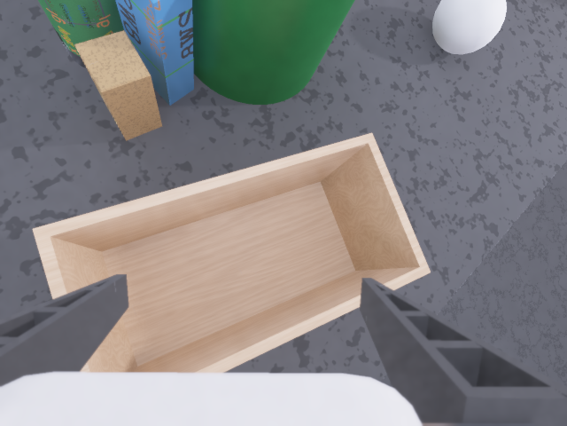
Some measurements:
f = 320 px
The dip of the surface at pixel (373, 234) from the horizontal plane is 90 deg.
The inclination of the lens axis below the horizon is 71 deg.
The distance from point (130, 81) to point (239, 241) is 132 mm.
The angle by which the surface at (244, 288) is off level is 0 deg.
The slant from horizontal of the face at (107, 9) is 90 deg.
